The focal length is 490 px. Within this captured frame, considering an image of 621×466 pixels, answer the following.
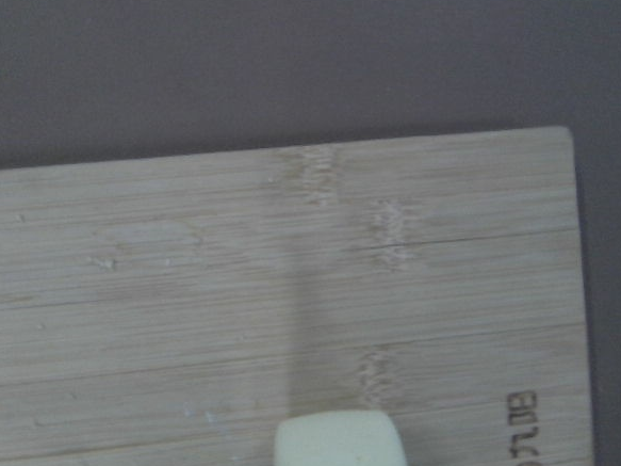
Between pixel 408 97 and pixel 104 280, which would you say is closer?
pixel 104 280

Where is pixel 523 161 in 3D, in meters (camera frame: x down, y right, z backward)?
(-0.023, 0.069, -0.162)

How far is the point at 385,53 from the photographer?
173 mm

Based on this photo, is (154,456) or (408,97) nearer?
(154,456)

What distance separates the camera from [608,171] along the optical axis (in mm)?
180

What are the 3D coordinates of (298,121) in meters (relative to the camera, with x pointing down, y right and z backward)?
(-0.038, -0.004, -0.171)

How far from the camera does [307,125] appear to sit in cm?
17.1

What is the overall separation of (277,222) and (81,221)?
0.196 ft

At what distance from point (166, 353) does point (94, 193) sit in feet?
0.18

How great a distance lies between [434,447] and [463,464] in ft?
0.04

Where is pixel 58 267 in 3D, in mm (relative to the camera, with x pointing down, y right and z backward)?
(10, -77, -149)

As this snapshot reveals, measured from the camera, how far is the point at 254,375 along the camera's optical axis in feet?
0.50

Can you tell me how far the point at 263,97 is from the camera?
169 mm

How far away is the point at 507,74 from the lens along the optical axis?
0.18 meters

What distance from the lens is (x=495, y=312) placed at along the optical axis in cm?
16.1

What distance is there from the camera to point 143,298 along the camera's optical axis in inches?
5.94

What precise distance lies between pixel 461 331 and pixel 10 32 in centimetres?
17.8

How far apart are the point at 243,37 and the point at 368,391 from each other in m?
0.12

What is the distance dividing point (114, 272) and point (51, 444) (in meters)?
0.06

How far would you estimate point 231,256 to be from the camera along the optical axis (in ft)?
0.50
